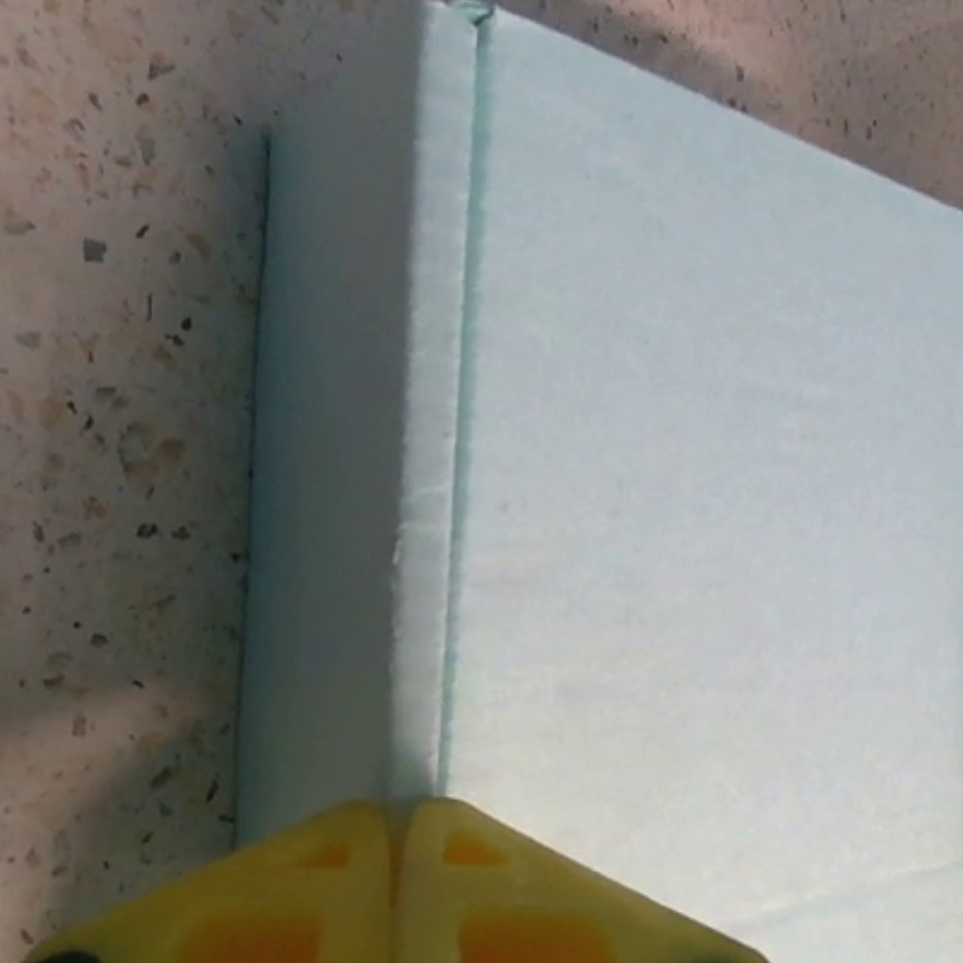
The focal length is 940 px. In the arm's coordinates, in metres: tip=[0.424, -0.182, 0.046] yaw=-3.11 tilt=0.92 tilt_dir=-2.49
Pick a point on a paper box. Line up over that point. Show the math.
Paper box: at (742, 492)
Going straight down, the gripper lands at: (185, 786)
Offset right in the image ≈ 0.055 m
Offset up in the image ≈ 0.037 m
Image right, in the arm's axes = (cos(yaw), sin(yaw)) = (cos(-3.11), sin(-3.11)) = (-1.000, -0.032)
Image up, in the arm's axes = (-sin(yaw), cos(yaw)) = (0.032, -1.000)
Move = offset right · image right + offset up · image up = 0.055 · (-1.000, -0.032) + 0.037 · (0.032, -1.000) = (-0.054, -0.039) m
New position = tip + move = (0.424, -0.182) + (-0.054, -0.039) = (0.370, -0.221) m
Length of the move = √((-0.054)² + (-0.039)²) = 0.067 m
Lined up to begin with (within 0.02 m)? 0.067 ≥ 0.02, so no
